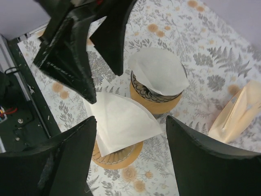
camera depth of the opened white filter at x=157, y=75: 13.7 inches
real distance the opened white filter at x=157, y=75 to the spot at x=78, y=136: 10.7 inches
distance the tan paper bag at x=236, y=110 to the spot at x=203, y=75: 7.0 inches
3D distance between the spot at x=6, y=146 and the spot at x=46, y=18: 20.7 inches
